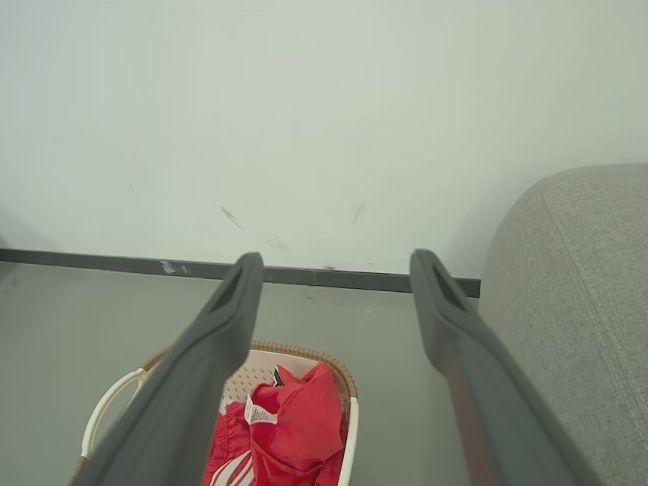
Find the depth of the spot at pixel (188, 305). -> 0.774 m
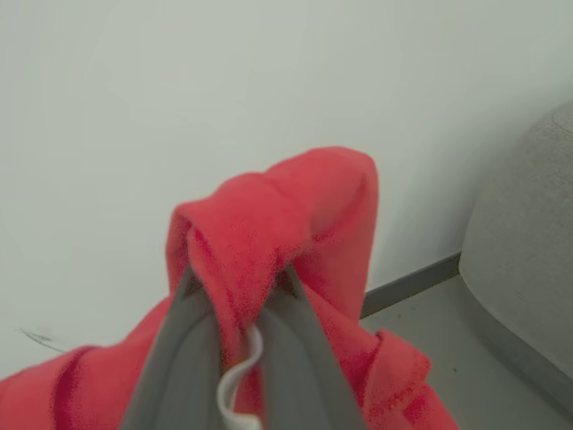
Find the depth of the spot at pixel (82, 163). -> 0.343 m
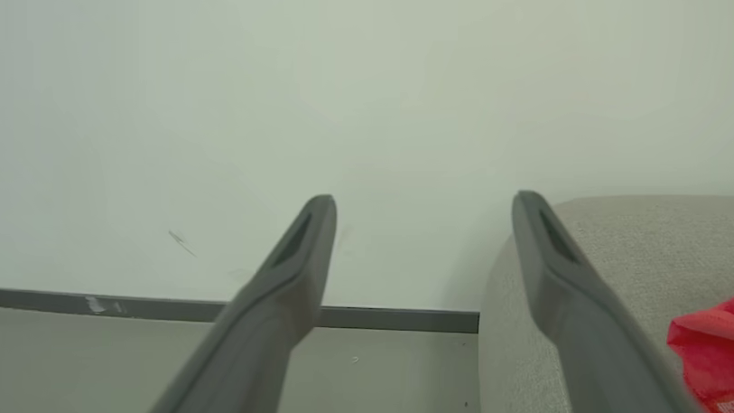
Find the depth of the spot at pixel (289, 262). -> 0.087 m
